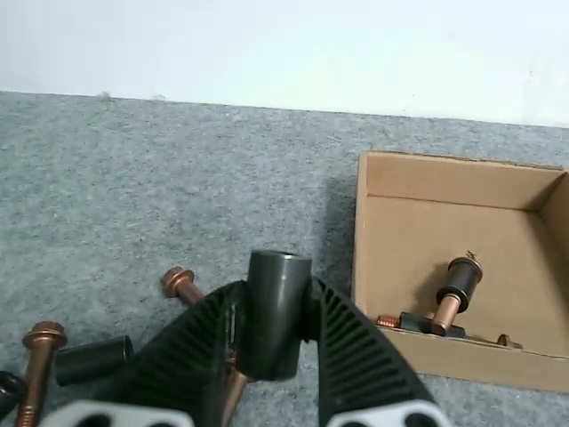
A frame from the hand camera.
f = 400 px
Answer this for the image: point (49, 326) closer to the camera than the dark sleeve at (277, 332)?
no
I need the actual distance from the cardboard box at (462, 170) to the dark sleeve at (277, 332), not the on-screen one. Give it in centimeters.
~23.4 cm
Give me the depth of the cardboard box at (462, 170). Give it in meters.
~0.301 m
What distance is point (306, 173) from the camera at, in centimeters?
~35.2 cm
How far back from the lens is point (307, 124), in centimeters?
~42.0 cm
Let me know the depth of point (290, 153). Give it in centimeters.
~37.6 cm
